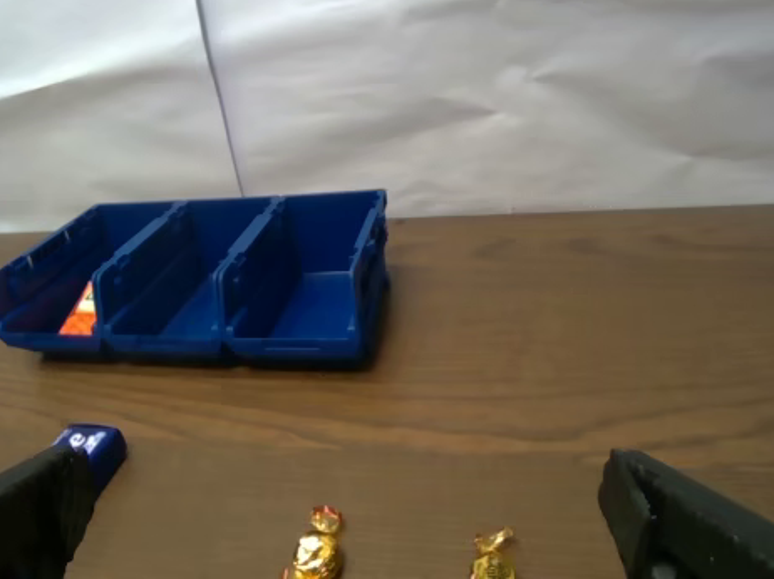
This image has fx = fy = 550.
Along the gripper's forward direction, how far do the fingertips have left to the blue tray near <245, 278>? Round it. 28 cm
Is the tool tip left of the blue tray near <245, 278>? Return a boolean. False
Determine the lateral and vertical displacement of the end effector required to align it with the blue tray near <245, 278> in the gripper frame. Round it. Left by 8 cm and down by 11 cm
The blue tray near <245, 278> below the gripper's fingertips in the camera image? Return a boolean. False
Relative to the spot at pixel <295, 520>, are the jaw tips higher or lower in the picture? Higher
